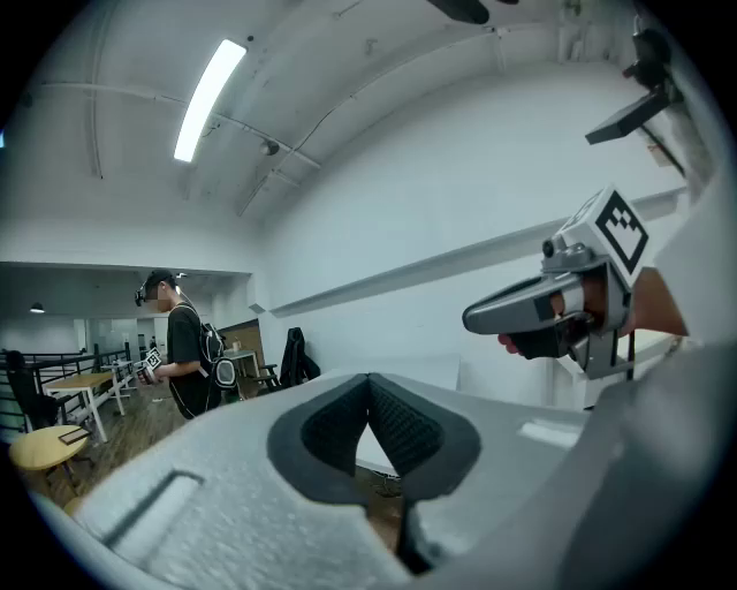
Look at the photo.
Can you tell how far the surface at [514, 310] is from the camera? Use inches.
About 4.9 in.
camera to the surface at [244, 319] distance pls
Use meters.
The camera is 3.560 m from the surface at [244, 319].
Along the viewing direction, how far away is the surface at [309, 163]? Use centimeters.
174.7 cm or so.
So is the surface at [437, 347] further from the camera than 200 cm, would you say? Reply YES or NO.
NO
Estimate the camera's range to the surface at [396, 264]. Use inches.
It's 53.0 in away.
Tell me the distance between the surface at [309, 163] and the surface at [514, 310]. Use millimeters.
Close to 2425 mm.
